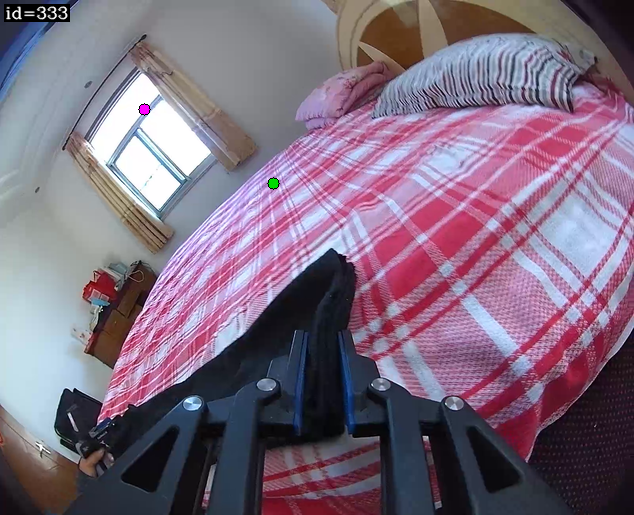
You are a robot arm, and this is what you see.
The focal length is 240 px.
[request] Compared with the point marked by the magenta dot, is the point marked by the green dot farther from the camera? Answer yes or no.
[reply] no
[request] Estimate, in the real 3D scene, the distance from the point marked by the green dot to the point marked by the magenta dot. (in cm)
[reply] 224.5
